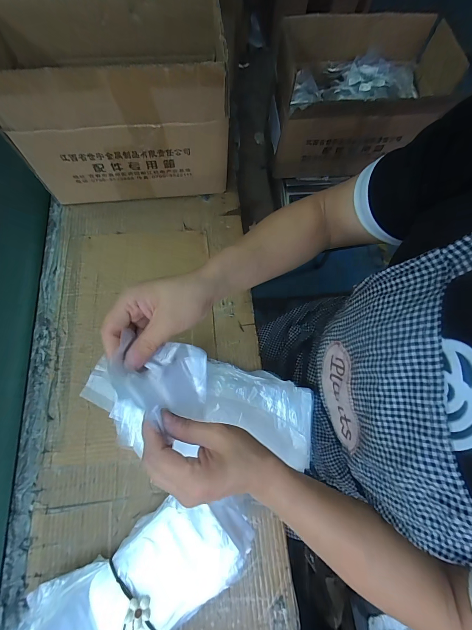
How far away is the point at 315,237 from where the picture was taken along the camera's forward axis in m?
0.367

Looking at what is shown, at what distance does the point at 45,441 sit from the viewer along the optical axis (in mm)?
416

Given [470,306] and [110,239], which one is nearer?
[470,306]

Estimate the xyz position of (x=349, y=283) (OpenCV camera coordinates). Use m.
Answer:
(0.499, -0.150, 1.297)

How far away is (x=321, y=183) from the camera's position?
683 millimetres

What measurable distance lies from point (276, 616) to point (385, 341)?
1.213ft

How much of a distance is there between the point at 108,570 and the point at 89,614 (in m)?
0.039

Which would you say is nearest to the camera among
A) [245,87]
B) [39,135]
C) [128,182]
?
[39,135]

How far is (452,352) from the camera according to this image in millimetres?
207

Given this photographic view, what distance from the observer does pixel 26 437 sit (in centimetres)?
41.7

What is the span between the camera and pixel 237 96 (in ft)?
2.654

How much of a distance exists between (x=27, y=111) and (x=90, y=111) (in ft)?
0.255

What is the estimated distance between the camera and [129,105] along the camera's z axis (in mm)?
378

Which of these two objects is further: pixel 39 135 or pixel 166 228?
pixel 166 228

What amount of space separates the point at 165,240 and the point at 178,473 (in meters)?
0.395

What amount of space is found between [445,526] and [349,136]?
61.8 cm

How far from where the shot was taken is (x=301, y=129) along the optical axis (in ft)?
1.788

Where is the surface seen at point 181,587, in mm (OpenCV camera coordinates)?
(-63, 311, 348)

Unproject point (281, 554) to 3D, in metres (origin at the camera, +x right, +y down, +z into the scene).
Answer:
(0.058, 0.306, 0.392)

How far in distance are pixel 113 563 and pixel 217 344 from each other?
0.978ft

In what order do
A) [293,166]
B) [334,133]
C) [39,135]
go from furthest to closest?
[293,166] > [334,133] > [39,135]

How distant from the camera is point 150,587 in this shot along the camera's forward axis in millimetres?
345
